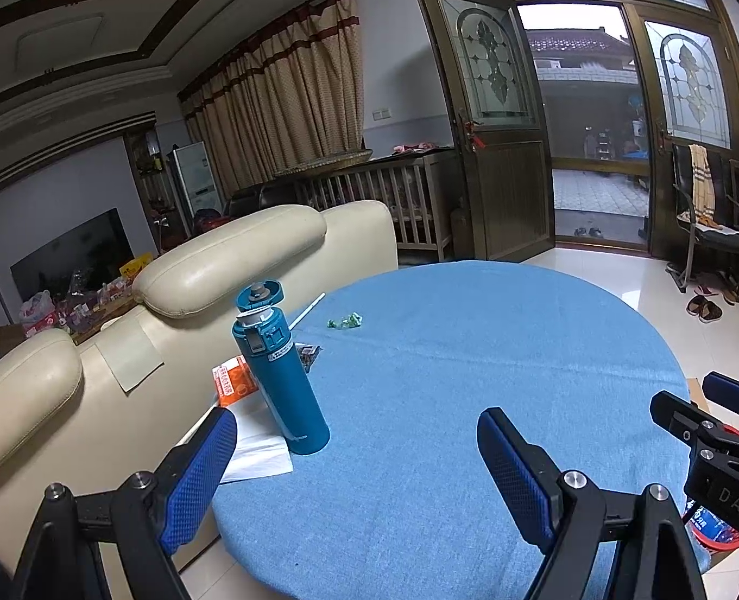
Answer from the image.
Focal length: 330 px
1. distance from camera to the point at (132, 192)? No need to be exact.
The point at (132, 192) appears at a camera distance of 329 centimetres.
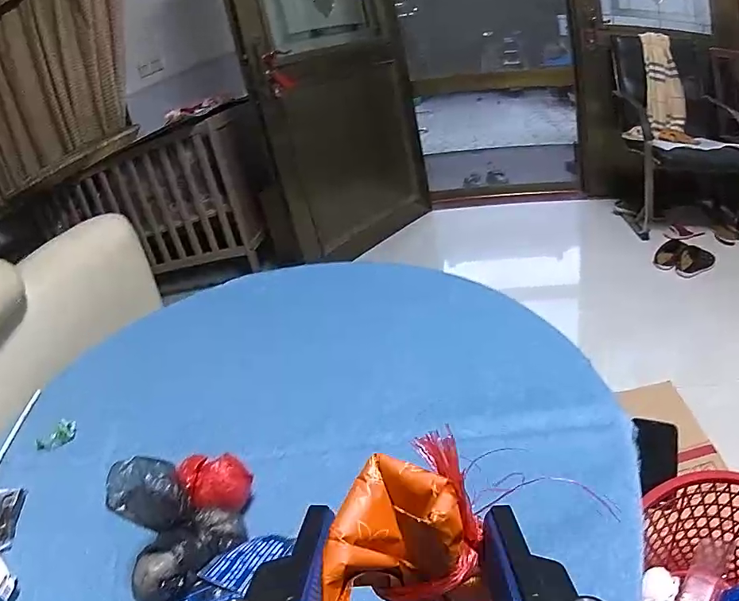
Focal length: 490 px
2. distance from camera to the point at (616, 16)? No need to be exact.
The point at (616, 16) appears at a camera distance of 199 centimetres.
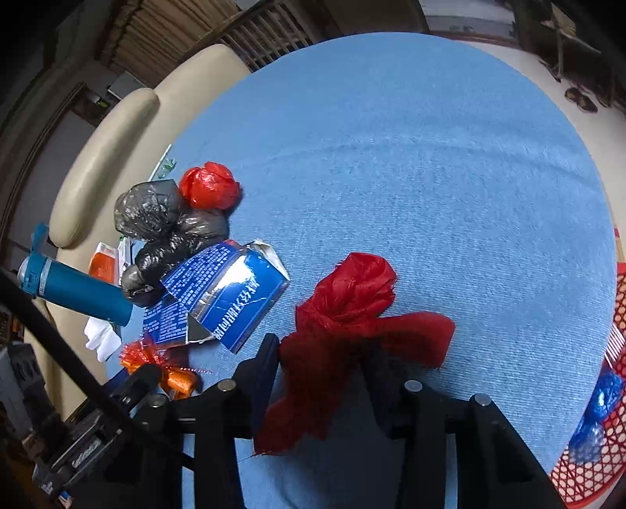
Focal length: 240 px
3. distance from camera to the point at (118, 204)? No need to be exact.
The point at (118, 204) appears at a camera distance of 17 centimetres.
